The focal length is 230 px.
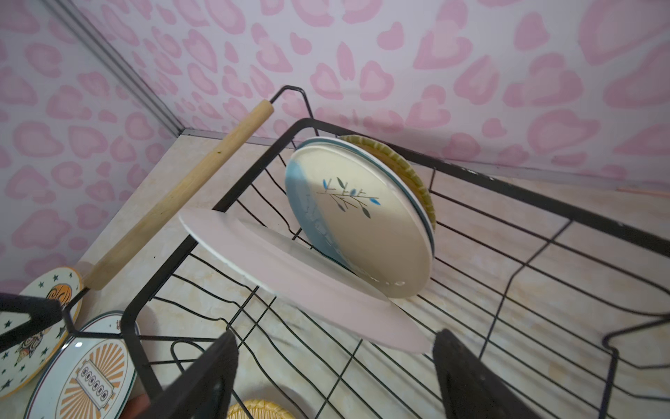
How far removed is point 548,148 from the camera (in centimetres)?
35.0

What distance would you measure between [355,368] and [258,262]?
23.4cm

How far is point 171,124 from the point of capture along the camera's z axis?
2.301ft

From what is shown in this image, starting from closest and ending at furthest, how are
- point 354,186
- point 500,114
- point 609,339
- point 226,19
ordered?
point 354,186
point 609,339
point 500,114
point 226,19

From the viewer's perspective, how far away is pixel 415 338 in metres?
0.16

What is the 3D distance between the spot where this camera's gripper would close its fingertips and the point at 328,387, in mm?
257

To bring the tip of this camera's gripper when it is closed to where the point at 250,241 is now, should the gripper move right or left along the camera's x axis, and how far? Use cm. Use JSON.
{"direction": "left", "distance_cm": 5.6}

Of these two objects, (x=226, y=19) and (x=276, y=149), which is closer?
(x=276, y=149)

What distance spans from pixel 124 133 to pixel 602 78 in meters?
0.94

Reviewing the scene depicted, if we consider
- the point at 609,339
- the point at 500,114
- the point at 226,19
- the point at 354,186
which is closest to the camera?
the point at 354,186

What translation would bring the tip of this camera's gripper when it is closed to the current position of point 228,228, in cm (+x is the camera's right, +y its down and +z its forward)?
(-7.3, -3.8, 7.3)

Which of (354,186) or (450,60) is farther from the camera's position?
(450,60)

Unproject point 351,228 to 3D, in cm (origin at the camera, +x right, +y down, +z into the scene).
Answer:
(2.1, 2.0, 27.8)

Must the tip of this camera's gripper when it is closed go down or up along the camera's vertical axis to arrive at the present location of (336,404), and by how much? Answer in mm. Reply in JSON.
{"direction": "down", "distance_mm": 170}

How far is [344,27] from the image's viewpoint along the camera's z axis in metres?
0.33

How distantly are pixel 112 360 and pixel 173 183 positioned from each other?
0.35 meters

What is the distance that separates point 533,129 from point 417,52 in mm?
196

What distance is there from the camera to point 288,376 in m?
0.32

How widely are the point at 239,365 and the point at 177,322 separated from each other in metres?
0.15

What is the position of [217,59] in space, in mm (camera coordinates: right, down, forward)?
(-225, -277, 458)

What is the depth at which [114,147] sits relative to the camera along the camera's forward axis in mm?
618

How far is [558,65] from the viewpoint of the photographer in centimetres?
27.1

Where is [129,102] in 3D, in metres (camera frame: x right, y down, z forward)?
(-0.542, -0.272, 0.626)

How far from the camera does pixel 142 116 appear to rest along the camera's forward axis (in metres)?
0.66

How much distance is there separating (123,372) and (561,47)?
0.72 metres

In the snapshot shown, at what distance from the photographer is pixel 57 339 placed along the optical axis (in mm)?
433

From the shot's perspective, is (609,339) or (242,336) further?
(242,336)
